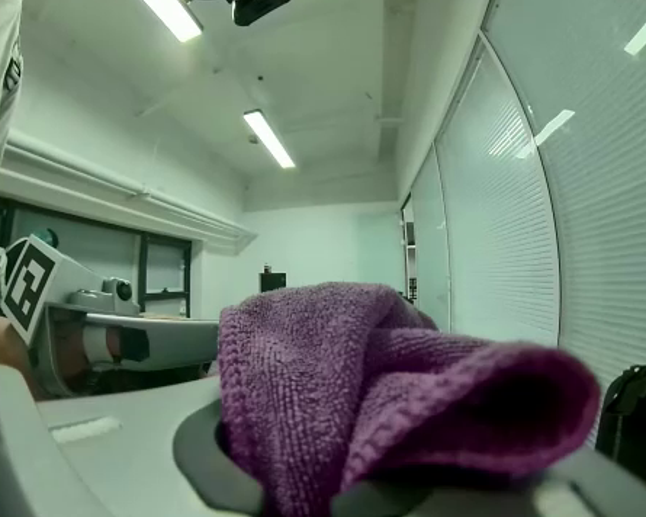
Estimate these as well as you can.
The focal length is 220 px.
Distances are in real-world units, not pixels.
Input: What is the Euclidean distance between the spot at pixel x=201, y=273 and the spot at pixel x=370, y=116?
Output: 3.61 m
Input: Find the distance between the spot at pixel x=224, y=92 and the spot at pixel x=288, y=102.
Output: 0.81 m
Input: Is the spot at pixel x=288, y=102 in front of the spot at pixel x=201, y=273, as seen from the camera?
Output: Yep
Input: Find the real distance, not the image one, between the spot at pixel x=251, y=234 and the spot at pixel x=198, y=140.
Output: 1.91 m
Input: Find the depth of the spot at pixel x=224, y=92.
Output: 2.06 m
